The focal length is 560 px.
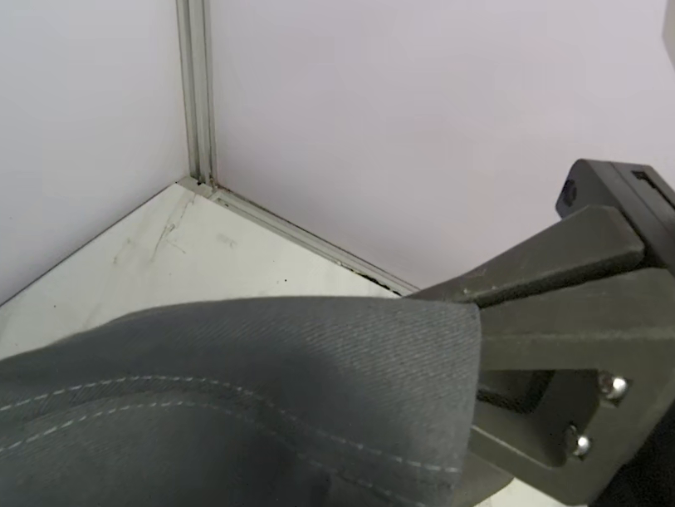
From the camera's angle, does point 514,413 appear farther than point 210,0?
No

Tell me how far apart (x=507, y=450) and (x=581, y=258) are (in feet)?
0.17

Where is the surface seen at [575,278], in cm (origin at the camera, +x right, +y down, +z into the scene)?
(6.0, 0.6, 13.4)

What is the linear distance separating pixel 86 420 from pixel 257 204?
839 millimetres

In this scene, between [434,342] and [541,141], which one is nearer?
[434,342]

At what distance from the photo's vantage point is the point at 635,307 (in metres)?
0.12

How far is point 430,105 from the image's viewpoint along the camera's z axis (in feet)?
2.31

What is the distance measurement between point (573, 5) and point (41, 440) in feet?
1.97

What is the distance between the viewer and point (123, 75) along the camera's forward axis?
0.76 metres

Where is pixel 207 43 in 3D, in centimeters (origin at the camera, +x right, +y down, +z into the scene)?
(-17.9, -27.9, 82.9)

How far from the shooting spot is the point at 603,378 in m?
0.13

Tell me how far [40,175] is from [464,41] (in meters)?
0.52

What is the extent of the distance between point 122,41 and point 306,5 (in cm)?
23.2

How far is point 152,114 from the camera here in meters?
0.83

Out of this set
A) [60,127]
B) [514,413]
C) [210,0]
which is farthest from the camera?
[210,0]

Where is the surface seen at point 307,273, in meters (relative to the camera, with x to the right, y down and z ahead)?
(-0.039, 0.027, 0.814)

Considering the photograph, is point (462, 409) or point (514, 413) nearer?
point (462, 409)

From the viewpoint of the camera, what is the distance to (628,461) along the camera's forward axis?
140 mm

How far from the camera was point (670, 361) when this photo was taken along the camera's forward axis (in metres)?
0.12

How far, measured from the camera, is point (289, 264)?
0.82 metres

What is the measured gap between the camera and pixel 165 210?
0.87m

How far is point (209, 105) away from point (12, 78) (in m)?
0.30

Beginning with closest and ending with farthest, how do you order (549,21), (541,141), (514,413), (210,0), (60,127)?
1. (514,413)
2. (549,21)
3. (541,141)
4. (60,127)
5. (210,0)
